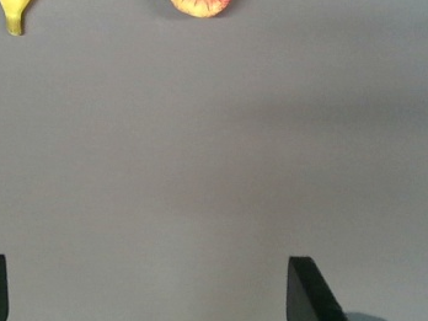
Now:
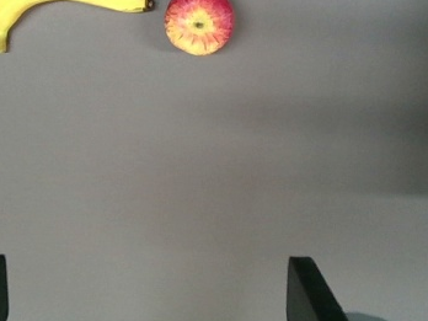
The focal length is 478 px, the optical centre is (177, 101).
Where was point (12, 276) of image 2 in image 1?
[46, 252]
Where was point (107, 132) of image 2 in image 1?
[124, 104]
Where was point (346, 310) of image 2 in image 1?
on the gripper
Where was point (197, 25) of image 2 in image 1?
out of view
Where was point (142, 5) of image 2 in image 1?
out of view
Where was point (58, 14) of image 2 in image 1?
out of view
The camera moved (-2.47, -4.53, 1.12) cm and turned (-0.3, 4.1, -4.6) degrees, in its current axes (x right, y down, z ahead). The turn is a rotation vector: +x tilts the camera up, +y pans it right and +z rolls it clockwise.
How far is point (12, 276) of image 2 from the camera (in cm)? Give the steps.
Same point in image 1: (46, 252)
Lens distortion: small
With the camera's turn undone = (46, 252) rotated by (0.3, -4.1, 4.6) degrees = (-3, 240)
Disparity in y = 240 − 276 = -36 px
Pixels from centre = 240 − 101 = 139 px
Depth = (focal length × move down − pixels from centre × move ahead) ÷ disparity = (478 × (-4.53) − 139 × 1.12) ÷ (-36) = (-2165.34 − 155.68) ÷ (-36) = -2321.02 ÷ (-36) = 64.5 cm
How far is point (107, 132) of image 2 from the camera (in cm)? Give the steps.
Same point in image 1: (124, 104)
Lens distortion: small
With the camera's turn undone = (124, 104) rotated by (0.3, -4.1, 4.6) degrees = (89, 96)
Disparity in y = 96 − 132 = -36 px
Pixels from centre = 96 − 101 = -5 px
Depth = (focal length × move down − pixels from centre × move ahead) ÷ disparity = (478 × (-4.53) − (-5) × 1.12) ÷ (-36) = (-2165.34 − (-5.6)) ÷ (-36) = -2159.74 ÷ (-36) = 60.0 cm
